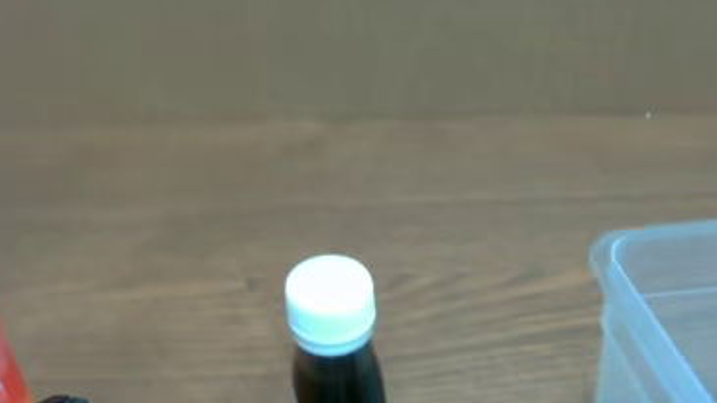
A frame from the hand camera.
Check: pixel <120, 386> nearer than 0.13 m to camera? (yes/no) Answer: No.
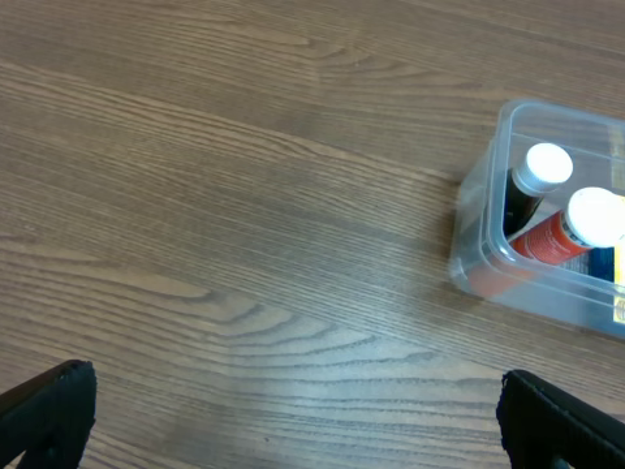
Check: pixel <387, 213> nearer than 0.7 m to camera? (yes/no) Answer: Yes.
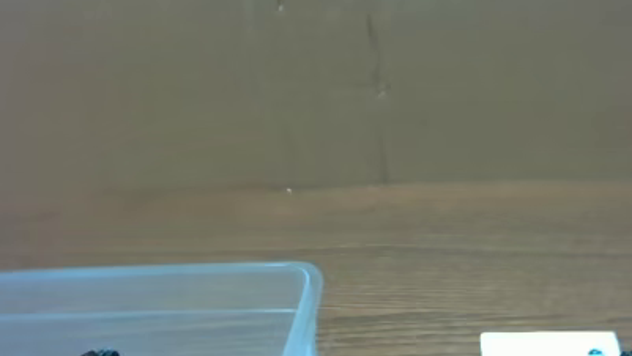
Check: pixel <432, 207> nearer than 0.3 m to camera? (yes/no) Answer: No.
